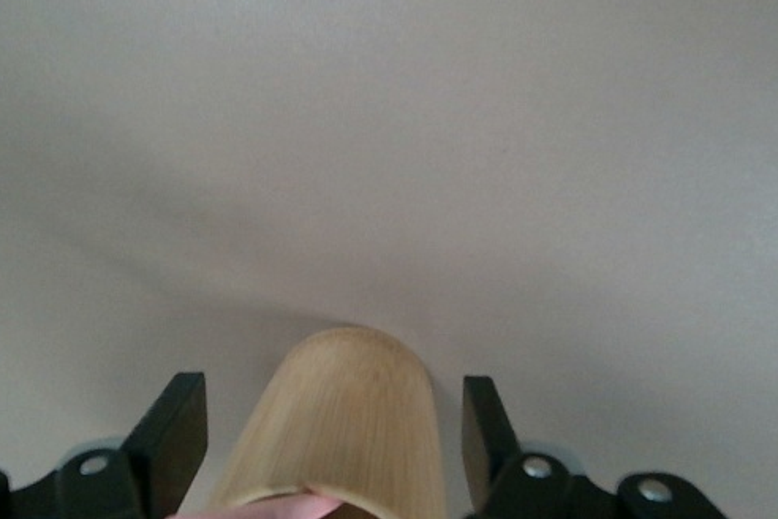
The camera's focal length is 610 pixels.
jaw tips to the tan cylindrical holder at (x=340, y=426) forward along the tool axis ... 24 mm.
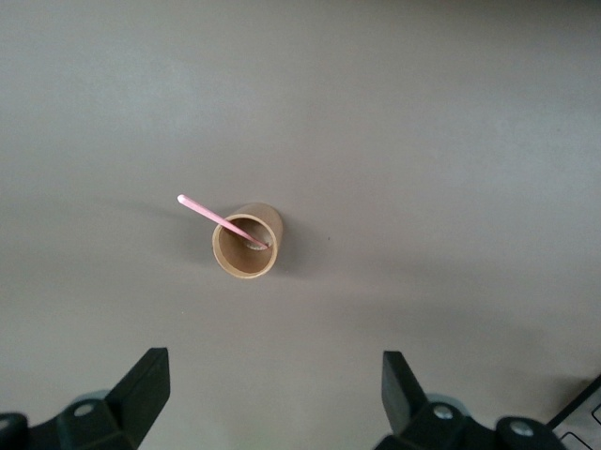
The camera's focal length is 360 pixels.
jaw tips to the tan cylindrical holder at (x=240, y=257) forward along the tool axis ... 343 mm.
